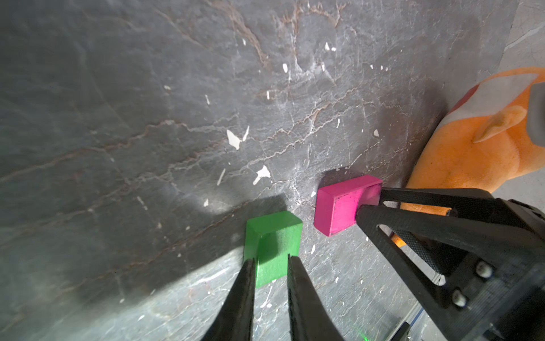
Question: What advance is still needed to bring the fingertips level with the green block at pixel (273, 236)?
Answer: That'd be 7 mm.

